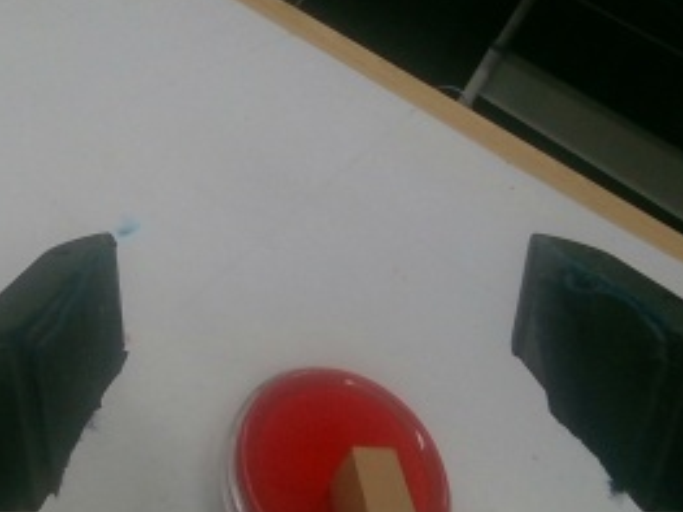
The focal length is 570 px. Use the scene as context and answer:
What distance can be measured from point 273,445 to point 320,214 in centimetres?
14.7

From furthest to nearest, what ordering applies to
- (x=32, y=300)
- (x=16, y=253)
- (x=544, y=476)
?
(x=544, y=476)
(x=16, y=253)
(x=32, y=300)

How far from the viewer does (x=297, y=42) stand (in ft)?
1.463

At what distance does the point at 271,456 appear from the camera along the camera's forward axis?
0.184 m

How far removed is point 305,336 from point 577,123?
1.525 meters

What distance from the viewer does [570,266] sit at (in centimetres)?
9.0

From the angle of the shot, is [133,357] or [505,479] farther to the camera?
[505,479]

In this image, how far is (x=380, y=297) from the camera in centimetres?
27.9

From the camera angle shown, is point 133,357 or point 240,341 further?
point 240,341

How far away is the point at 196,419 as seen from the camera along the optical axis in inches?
7.75

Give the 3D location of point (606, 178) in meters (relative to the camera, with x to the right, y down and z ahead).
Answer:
(0.707, -0.211, 1.613)

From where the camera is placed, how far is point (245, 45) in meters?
0.413

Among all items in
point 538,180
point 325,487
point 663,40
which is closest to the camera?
point 325,487

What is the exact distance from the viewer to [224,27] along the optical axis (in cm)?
42.1

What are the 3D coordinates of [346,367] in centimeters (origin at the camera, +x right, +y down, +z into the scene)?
(0.1, 4.7, 24.1)

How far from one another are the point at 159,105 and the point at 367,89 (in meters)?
0.171

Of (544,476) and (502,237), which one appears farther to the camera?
(502,237)

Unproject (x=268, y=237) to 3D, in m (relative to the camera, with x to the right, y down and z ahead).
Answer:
(-0.037, -0.009, 0.277)

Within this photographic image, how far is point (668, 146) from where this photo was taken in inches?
59.18

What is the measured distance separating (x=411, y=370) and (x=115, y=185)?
163 mm

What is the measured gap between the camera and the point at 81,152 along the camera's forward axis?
269mm

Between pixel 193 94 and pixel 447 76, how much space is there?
1427 millimetres

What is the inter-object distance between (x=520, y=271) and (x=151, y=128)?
0.225 meters
